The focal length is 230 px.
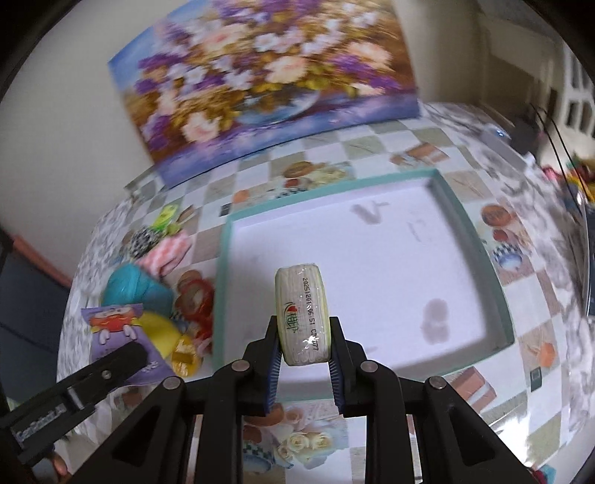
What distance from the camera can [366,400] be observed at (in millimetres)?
67

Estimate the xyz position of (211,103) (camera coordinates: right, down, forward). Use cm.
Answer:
(-17.5, -30.8, 33.9)

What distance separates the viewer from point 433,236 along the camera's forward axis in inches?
9.19

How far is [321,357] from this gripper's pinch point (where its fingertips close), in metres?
0.035

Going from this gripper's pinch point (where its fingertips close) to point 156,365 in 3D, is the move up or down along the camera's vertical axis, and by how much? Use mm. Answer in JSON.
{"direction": "down", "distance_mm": 37}

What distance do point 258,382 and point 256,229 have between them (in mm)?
255

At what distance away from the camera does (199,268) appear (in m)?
0.312

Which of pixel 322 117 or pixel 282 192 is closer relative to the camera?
pixel 282 192

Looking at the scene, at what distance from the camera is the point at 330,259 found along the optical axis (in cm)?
25.7

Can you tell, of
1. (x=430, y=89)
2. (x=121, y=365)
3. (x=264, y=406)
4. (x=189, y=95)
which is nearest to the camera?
(x=264, y=406)

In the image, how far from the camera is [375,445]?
0.142 feet

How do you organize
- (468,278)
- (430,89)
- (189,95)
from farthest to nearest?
(430,89) → (189,95) → (468,278)

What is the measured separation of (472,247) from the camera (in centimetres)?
20.2

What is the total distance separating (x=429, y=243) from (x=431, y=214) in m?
0.044

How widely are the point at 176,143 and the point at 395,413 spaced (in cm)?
54.1

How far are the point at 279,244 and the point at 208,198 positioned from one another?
201 millimetres

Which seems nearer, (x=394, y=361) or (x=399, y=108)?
(x=394, y=361)

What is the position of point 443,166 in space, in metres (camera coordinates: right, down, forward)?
(0.217, -0.145, 0.278)

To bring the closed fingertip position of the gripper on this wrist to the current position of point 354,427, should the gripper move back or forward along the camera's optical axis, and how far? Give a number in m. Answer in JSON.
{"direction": "forward", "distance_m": 0.039}

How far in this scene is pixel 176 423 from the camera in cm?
5.0

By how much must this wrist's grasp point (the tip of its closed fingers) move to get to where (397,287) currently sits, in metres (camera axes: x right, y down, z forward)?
(0.098, -0.010, 0.090)

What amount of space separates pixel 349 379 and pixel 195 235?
348 millimetres

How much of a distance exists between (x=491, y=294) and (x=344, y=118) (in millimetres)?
382

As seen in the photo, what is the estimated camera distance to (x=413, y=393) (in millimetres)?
66

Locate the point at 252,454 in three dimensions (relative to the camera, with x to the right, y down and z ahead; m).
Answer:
(-0.052, 0.202, 0.174)

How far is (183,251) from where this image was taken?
1.032ft

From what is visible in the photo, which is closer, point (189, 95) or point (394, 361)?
point (394, 361)
